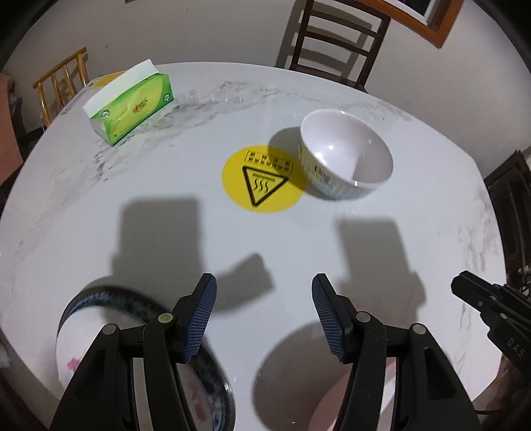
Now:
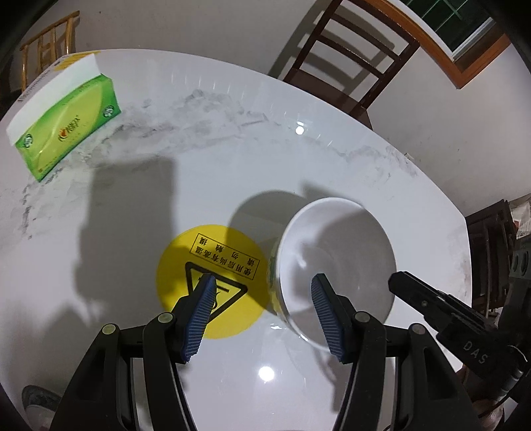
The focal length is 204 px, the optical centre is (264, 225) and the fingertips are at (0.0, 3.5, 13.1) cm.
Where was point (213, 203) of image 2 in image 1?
[255, 135]
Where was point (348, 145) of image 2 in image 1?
[344, 101]
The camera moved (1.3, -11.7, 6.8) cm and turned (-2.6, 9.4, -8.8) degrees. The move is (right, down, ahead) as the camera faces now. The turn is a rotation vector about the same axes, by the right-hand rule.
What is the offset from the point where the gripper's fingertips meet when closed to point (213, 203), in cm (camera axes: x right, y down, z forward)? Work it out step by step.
Same point in image 1: (255, 135)
Lens distortion: too large to triangulate
Depth ≈ 18.1 cm
Right of the camera = (x − centre x) × depth ÷ focal length = (213 − 264) × 18.1 ÷ 204 = -4.5 cm
Down from the camera = (y − centre y) × depth ÷ focal length = (203 − 225) × 18.1 ÷ 204 = -2.0 cm
From the fingertips = (right, down, depth) − fingertips = (-4.5, -2.0, 18.1) − (0.0, 3.5, 13.1) = (-4.5, -5.5, 5.0) cm
Between the fingers? no
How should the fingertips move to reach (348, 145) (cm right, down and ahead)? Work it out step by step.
Same point in image 1: (344, 101)
Lens distortion: too large to triangulate
Depth ≈ 27.7 cm
Right of the camera ≈ 13.0 cm
Down from the camera ≈ -12.4 cm
From the fingertips = (right, down, depth) − fingertips = (13.0, -12.4, 27.7) − (0.0, 3.5, 13.1) = (13.0, -15.9, 14.6) cm
Between the fingers? no
